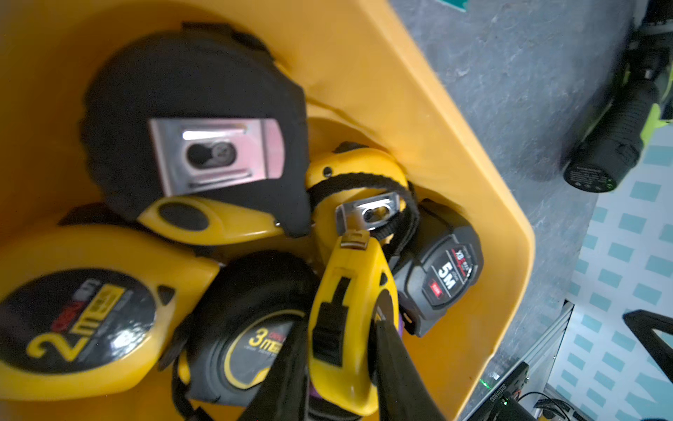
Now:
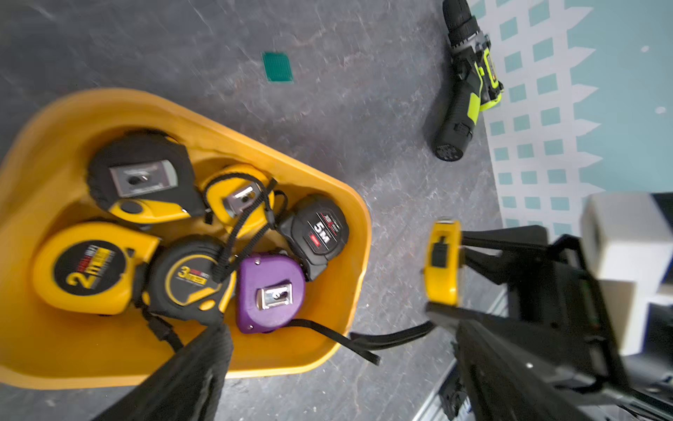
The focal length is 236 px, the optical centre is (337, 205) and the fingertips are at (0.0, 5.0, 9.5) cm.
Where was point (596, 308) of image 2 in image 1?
out of view
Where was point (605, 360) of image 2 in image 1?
out of view
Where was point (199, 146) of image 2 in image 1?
[318, 95]
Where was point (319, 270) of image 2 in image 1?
[431, 325]
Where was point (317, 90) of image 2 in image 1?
[487, 37]
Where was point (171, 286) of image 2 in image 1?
[232, 359]
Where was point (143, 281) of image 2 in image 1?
[184, 347]
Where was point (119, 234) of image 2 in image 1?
[146, 257]
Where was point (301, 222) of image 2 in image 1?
[422, 267]
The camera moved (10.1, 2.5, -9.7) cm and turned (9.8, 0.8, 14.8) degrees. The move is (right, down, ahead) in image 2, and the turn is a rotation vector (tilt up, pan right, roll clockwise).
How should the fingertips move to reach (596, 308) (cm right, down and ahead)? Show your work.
In image 1: out of view, so can't triangulate
Depth ≈ 15.8 cm
Right of the camera ≈ 17.4 cm
Down from the camera ≈ 6.5 cm
Offset = (right, down, depth) - fingertips = (17.4, 6.5, 15.8) - (0.0, 5.0, 9.5) = (17.4, 1.5, 6.3) cm
Between the fingers? no
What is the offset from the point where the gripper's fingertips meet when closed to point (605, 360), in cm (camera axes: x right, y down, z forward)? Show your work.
In image 1: out of view, so can't triangulate
Depth ≈ 14.2 cm
Right of the camera ≈ 16.2 cm
Down from the camera ≈ 8.8 cm
Offset = (right, down, depth) - fingertips = (16.2, 8.8, 14.2) - (0.0, 5.0, 9.5) = (16.2, 3.8, 4.7) cm
Between the fingers? no
